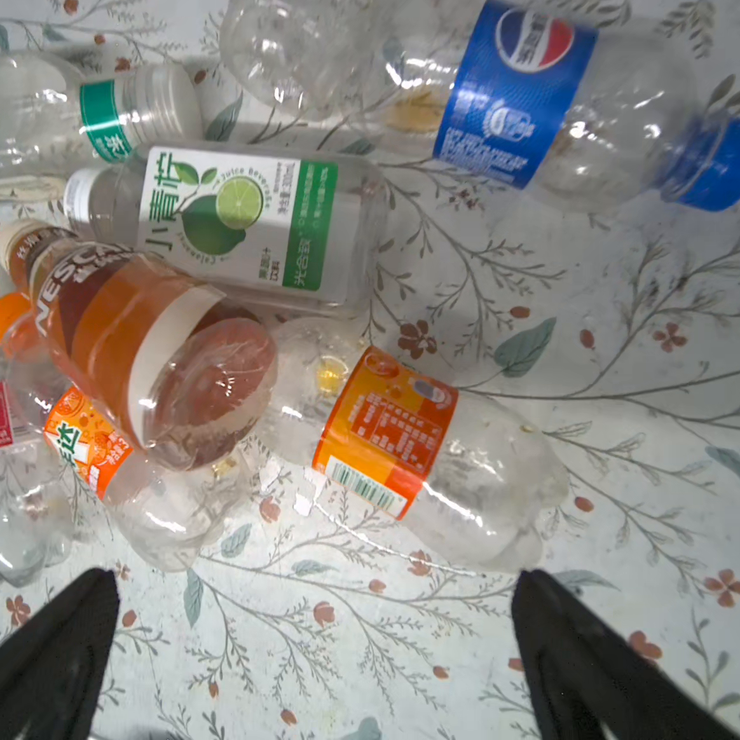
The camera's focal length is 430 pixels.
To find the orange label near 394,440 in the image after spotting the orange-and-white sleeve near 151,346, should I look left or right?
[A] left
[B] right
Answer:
B
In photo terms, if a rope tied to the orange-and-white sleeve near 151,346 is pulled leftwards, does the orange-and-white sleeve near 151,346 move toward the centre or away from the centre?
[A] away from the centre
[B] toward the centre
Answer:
A
